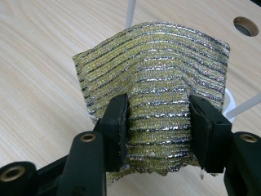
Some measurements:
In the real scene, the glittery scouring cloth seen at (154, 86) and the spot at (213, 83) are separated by 4.8 cm, point to point.
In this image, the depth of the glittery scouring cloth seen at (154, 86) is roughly 9.3 cm.
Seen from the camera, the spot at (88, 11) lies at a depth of 27.1 cm.
